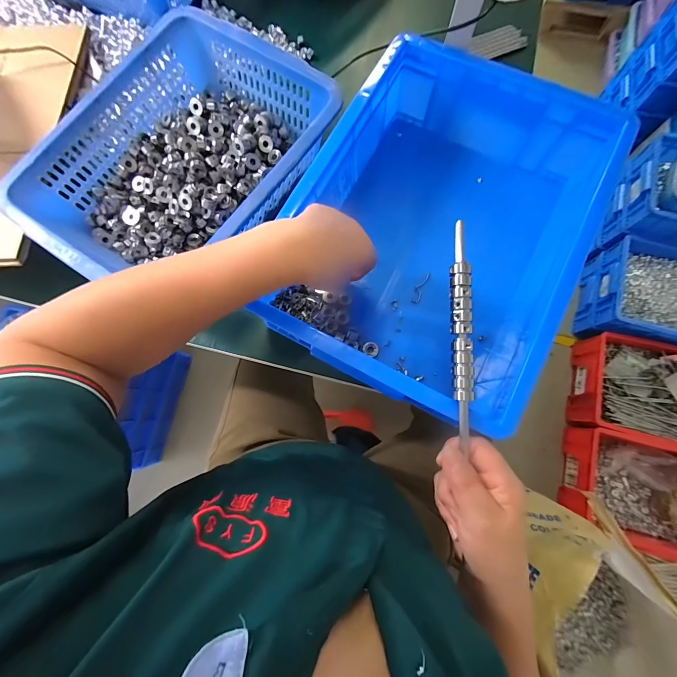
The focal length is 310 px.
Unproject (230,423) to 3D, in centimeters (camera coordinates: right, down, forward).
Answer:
(-19.3, 15.1, 55.5)

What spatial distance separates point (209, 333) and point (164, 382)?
29.66 inches

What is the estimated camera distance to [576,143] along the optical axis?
0.39 m

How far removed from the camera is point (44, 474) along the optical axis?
0.562ft

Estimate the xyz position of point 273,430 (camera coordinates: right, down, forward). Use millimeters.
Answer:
(-110, 154, 524)

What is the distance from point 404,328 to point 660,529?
1.29m

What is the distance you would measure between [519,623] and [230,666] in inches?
9.39

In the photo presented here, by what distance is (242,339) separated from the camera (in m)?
0.43

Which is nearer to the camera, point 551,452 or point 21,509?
point 21,509

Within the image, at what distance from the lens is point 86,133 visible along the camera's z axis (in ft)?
1.29

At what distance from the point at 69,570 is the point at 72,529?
34mm

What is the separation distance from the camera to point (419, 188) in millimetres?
474

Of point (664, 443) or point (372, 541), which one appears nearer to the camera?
point (372, 541)

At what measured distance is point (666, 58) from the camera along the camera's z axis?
1079mm

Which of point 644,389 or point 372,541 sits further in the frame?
point 644,389

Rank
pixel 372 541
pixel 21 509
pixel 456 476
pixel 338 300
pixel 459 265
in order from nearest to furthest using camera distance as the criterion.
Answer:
1. pixel 21 509
2. pixel 372 541
3. pixel 456 476
4. pixel 459 265
5. pixel 338 300

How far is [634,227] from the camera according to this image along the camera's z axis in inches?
41.15

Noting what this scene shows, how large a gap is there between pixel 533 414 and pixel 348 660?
137.4cm

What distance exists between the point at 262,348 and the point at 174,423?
92.8cm

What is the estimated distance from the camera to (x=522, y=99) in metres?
0.39

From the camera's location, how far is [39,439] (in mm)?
177

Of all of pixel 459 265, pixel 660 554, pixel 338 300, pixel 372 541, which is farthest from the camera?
pixel 660 554

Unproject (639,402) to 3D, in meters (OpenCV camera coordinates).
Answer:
(0.969, 0.206, 1.004)
